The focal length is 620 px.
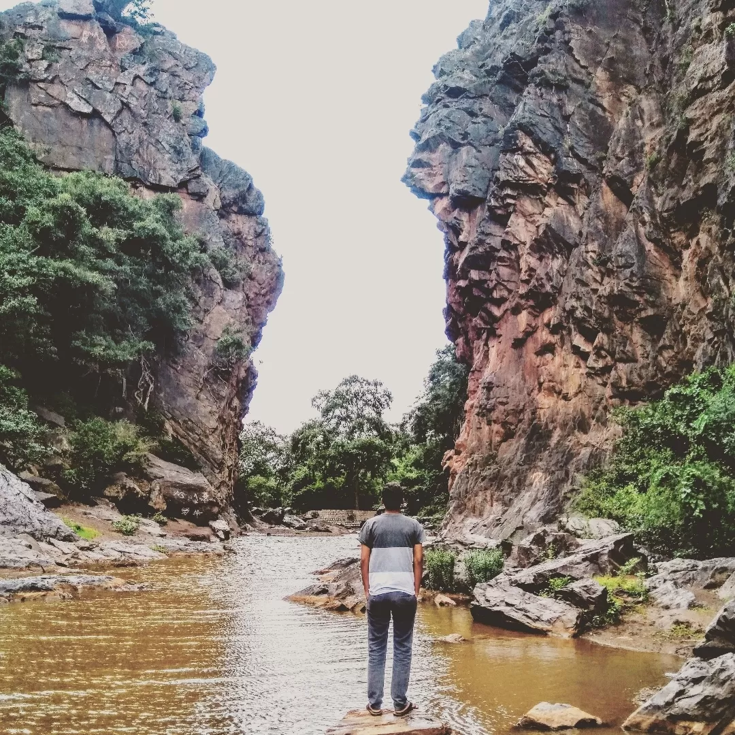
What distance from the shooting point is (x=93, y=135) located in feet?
130

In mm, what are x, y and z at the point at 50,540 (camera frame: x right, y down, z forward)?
(-8476, 4616, 16641)

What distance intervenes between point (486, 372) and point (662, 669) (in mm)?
26127

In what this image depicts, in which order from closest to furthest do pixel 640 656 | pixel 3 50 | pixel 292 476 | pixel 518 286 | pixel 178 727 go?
pixel 178 727, pixel 640 656, pixel 518 286, pixel 3 50, pixel 292 476

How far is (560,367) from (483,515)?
7.14m

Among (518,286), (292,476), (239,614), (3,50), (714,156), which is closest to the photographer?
(239,614)

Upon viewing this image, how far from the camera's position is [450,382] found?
4253cm

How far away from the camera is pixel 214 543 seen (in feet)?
86.2

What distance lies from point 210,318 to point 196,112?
1706 cm

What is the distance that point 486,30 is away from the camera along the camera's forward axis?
40.0 m

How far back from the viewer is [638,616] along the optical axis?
29.3 ft

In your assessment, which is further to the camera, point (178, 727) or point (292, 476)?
point (292, 476)

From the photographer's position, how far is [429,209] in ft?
128

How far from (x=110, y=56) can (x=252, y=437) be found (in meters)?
37.1

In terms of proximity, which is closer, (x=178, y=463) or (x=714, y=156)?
(x=714, y=156)

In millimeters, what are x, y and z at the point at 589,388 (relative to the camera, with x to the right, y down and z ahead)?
(8648, 810, 24281)

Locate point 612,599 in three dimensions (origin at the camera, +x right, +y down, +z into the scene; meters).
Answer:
(3.65, 3.46, 9.27)

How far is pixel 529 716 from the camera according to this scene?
474 cm

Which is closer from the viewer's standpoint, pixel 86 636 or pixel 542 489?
pixel 86 636

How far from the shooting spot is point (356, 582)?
41.2 ft

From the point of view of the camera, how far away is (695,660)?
5145 mm

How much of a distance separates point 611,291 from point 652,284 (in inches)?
61.1

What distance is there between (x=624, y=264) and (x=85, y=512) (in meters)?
21.8
